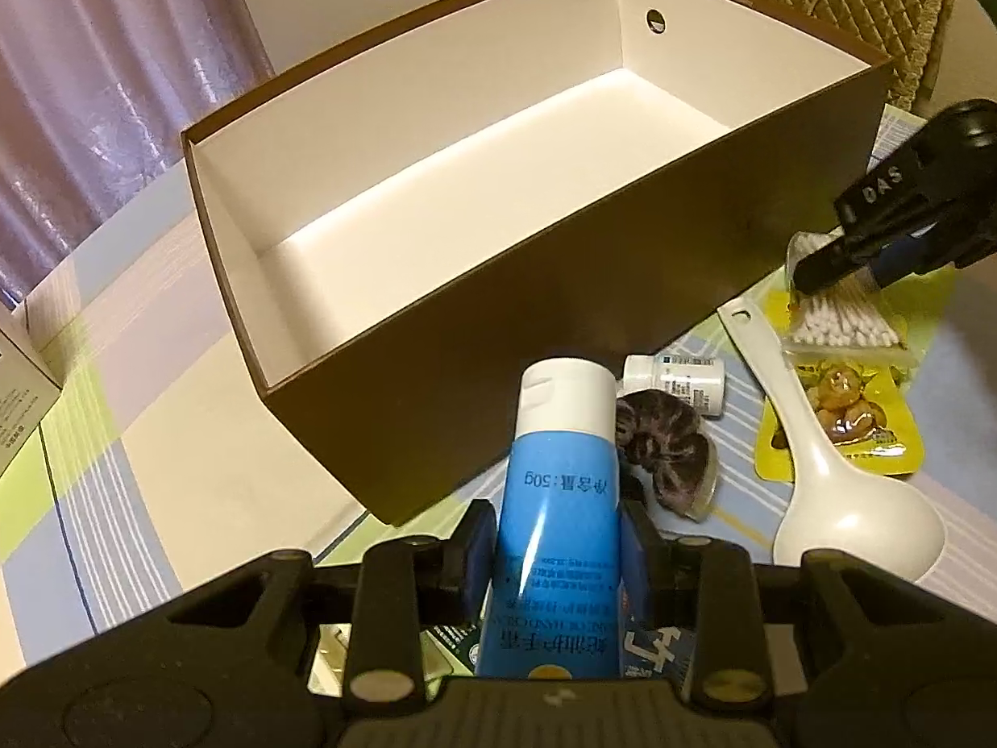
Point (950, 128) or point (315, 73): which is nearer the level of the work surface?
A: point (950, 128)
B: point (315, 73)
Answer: B
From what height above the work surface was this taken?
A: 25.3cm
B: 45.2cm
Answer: A
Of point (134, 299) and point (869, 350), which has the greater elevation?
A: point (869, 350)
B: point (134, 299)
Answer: A
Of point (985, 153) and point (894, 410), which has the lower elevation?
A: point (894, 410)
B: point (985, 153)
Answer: A
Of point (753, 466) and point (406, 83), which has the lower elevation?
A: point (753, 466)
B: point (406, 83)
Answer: A
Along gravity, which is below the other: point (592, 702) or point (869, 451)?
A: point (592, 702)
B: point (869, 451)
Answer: B
